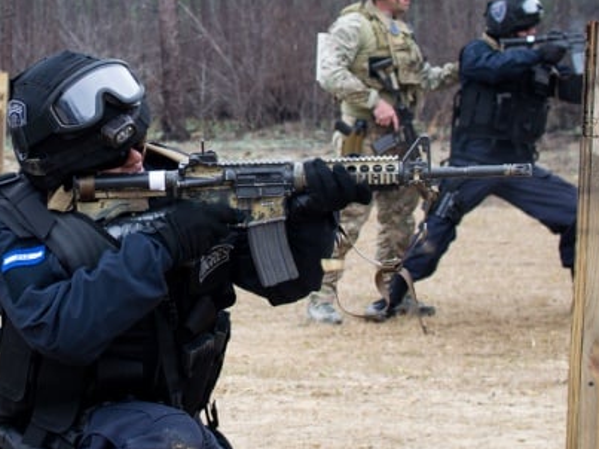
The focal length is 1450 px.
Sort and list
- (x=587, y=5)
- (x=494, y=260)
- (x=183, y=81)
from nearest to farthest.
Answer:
1. (x=494, y=260)
2. (x=183, y=81)
3. (x=587, y=5)

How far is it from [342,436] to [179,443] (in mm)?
2843

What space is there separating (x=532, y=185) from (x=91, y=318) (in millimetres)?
5872

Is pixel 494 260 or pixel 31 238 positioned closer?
pixel 31 238

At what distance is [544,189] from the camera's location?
912 cm

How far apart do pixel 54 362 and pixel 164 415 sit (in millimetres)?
335

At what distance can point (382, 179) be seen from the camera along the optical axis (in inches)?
168

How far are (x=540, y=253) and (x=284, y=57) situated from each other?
43.9 ft

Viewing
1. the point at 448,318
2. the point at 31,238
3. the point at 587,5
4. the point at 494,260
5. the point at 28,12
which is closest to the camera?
the point at 31,238

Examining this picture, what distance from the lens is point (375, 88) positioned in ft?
32.1

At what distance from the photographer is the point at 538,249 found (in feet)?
45.9

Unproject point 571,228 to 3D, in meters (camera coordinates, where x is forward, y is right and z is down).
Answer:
(9.13, 1.64, 0.02)

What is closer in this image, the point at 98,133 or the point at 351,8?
the point at 98,133

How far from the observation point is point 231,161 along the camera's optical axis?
4124mm

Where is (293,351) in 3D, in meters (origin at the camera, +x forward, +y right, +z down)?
(8.78, -0.04, 0.75)

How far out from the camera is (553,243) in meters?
14.3

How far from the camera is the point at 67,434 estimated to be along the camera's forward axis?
13.0ft

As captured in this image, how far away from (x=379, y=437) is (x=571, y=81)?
352 centimetres

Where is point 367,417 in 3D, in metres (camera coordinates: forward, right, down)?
(7.03, 0.32, 0.91)

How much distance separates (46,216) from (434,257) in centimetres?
573

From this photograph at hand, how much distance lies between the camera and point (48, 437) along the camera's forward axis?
157 inches

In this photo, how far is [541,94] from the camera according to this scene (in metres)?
9.38
